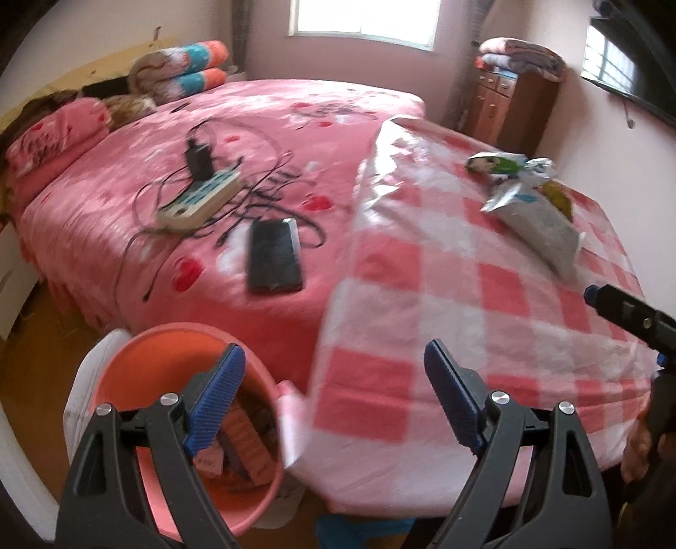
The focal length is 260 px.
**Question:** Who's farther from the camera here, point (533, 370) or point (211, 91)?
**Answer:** point (211, 91)

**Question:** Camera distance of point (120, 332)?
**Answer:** approx. 27.1 cm

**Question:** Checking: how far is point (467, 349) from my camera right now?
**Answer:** approx. 16.5 cm

